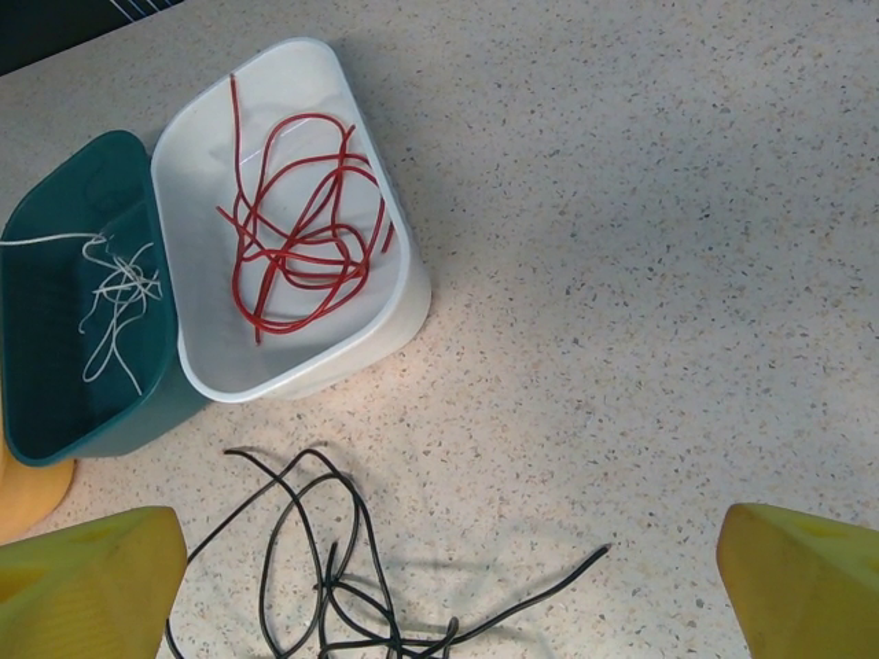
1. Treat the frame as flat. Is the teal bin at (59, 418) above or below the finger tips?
above
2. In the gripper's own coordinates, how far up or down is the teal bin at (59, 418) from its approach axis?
16.2 cm down
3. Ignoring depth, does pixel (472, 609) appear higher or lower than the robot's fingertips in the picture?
lower
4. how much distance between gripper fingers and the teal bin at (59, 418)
42.5 cm
